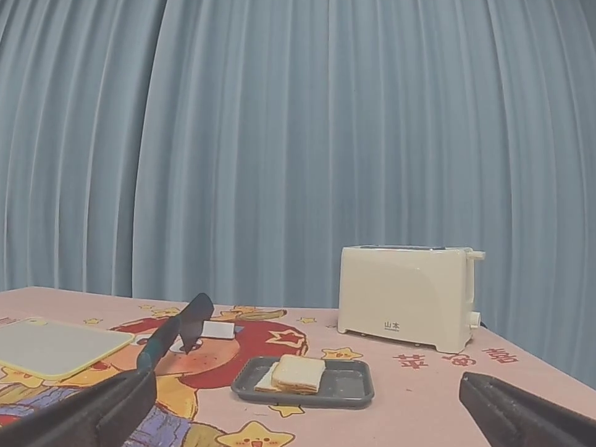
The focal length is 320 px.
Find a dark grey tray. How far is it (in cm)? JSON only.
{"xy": [345, 388], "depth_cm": 35.2}
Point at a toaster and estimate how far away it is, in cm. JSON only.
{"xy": [415, 296], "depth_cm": 48.8}
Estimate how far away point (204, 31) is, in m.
1.291
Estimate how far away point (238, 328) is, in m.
0.587
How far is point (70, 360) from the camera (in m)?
0.357
